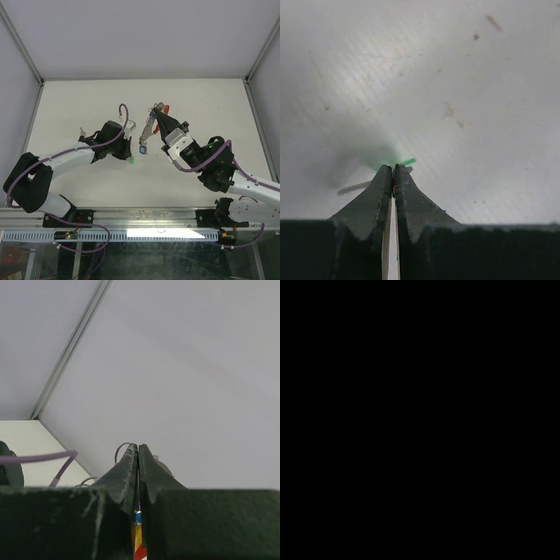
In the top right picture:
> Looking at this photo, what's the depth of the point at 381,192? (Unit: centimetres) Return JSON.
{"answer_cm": 10.2}
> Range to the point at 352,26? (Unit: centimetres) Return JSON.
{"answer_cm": 17.0}
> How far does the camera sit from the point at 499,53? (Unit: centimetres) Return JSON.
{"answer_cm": 20.8}
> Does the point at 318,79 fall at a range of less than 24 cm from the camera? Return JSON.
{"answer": true}
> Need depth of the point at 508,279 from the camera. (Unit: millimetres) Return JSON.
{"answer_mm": 31}
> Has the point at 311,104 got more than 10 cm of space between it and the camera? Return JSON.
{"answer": true}
